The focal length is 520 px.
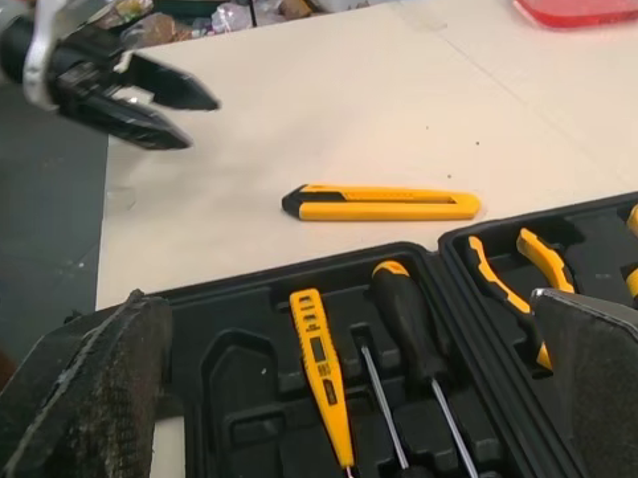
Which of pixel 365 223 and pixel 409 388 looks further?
pixel 365 223

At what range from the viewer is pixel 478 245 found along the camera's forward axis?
30.7 centimetres

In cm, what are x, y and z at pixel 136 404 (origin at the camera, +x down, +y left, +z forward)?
(2.5, 2.7, 7.7)

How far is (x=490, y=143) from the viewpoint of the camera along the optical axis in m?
0.442

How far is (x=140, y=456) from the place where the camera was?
0.078 meters

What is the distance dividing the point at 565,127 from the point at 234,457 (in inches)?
14.99

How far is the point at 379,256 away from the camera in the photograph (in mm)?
316

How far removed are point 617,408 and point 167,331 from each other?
0.076 meters

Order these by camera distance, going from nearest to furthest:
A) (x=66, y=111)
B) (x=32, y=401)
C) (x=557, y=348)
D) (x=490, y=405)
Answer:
(x=32, y=401) < (x=557, y=348) < (x=490, y=405) < (x=66, y=111)

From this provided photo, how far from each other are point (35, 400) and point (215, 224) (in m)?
0.336

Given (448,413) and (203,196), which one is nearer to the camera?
(448,413)

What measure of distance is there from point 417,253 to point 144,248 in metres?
0.196

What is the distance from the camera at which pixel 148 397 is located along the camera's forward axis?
0.083m

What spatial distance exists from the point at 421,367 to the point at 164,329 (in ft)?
0.607

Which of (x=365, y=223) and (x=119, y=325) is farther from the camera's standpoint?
(x=365, y=223)

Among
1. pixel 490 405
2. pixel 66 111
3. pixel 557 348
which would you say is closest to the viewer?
pixel 557 348

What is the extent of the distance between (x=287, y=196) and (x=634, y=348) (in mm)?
332

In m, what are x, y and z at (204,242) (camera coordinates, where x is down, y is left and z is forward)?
(0.003, 0.083, 0.377)

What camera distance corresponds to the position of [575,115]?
1.525 feet

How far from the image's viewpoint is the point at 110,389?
68 millimetres

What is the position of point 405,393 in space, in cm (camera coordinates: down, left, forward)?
(7.6, -4.2, 25.8)

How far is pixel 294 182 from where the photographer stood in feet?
1.390

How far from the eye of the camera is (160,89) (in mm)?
416
